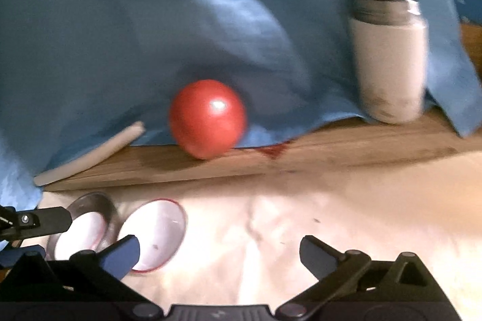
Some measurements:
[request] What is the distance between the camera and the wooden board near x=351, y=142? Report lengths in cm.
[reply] The wooden board near x=351, y=142 sits about 18.9 cm away.
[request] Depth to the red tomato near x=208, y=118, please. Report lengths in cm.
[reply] Its depth is about 20.0 cm.
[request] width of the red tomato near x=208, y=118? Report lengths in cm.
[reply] Around 6.8 cm across.
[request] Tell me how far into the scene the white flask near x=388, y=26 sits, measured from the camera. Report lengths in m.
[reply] 0.125 m from the camera.
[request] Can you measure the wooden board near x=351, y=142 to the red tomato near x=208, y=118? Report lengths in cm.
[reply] They're about 12.1 cm apart.
